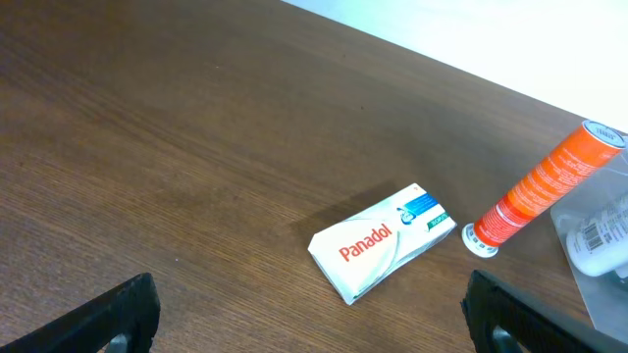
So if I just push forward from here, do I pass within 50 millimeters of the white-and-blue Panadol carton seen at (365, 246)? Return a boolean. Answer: false
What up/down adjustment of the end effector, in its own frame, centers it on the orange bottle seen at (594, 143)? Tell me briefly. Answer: Around 4 millimeters up, I think.
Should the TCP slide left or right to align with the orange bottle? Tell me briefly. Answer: The orange bottle? right.
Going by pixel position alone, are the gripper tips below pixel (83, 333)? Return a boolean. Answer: False.
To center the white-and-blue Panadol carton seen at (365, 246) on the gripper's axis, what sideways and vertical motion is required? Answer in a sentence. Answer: It's 38 millimeters right and 75 millimeters down in the gripper's frame.
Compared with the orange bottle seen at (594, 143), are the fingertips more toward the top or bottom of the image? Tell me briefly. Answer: The fingertips are nearer the bottom of the image than the orange bottle seen at (594, 143).
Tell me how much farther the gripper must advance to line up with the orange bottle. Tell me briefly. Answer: Around 116 millimeters to go.
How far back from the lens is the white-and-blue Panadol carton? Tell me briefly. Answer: 232 millimeters from the camera.
